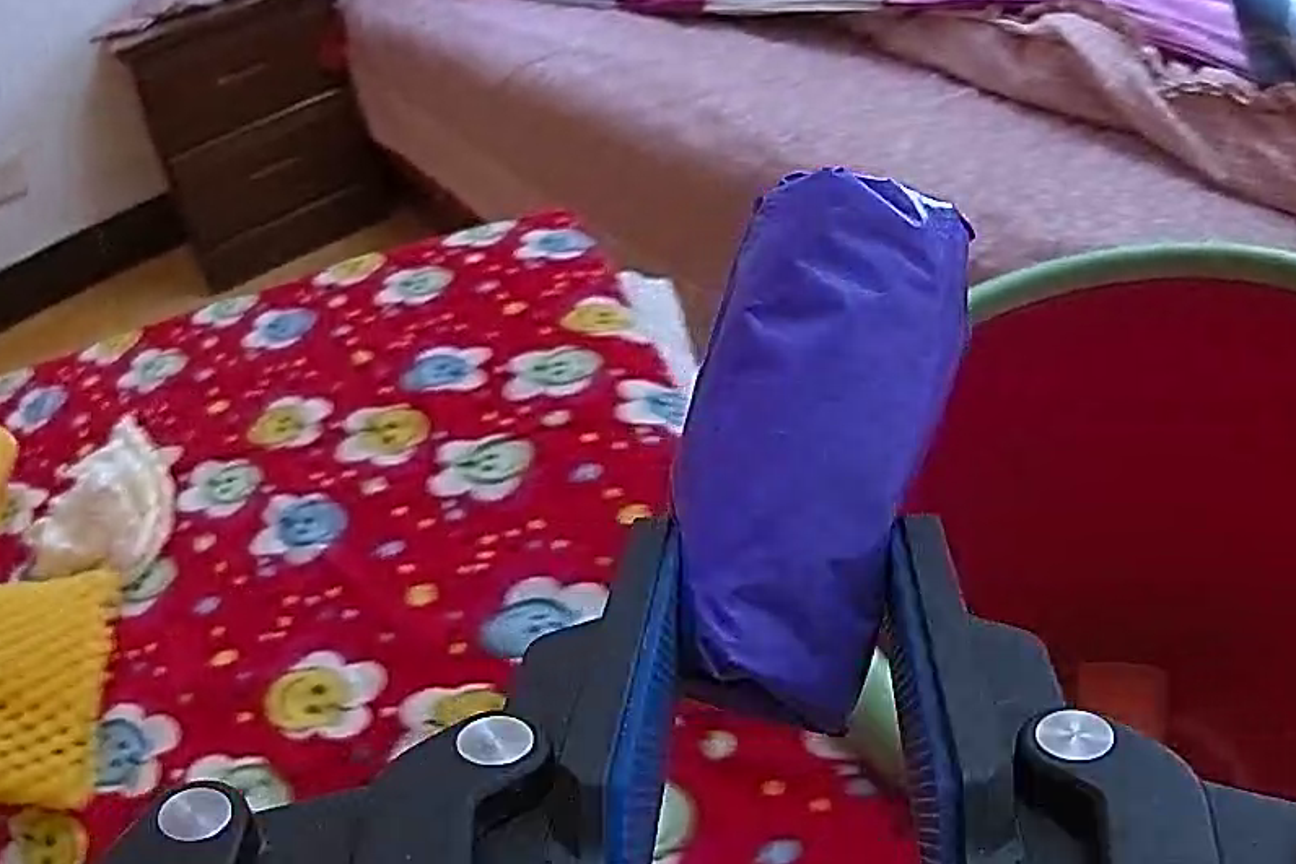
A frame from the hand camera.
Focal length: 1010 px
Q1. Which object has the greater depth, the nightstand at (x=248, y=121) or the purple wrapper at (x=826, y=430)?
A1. The nightstand is farther.

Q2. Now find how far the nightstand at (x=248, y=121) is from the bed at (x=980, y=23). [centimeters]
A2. It comes to 138.6 cm.

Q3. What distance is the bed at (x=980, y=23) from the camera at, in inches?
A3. I'd estimate 34.6 in.

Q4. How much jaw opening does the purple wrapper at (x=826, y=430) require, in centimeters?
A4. My estimate is 2.9 cm.

